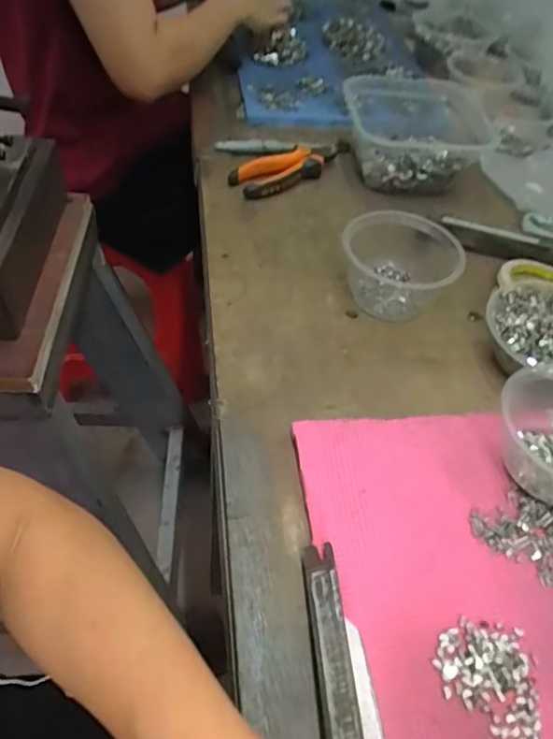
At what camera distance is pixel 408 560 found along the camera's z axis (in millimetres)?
393

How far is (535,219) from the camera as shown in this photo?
67.9 centimetres

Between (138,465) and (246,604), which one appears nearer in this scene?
(246,604)

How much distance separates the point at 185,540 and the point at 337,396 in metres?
0.601

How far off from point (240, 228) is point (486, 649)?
46.9cm

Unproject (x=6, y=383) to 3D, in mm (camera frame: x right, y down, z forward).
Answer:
(-246, 12, 517)

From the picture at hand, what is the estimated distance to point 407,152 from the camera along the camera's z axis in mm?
675

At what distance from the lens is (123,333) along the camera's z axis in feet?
2.746

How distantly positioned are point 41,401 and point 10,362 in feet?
0.154

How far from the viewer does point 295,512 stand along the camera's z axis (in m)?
0.415

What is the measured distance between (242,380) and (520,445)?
0.233 metres

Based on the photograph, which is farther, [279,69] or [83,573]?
[279,69]

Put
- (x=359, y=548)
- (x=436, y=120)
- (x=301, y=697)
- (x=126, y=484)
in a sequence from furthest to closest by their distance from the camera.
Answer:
1. (x=126, y=484)
2. (x=436, y=120)
3. (x=359, y=548)
4. (x=301, y=697)

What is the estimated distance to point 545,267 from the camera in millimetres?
623

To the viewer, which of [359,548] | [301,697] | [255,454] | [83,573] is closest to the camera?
[83,573]

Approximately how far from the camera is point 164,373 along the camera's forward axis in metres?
0.988

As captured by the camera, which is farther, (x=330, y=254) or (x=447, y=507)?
(x=330, y=254)

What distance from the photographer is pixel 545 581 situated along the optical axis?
0.390 metres

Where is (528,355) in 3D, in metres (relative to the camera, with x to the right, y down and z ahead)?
(0.214, -0.012, 0.483)

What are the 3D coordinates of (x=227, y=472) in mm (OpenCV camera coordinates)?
(-38, 79, 435)

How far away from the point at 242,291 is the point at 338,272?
0.101 meters

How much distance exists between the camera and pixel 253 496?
42.2cm

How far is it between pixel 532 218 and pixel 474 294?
164mm
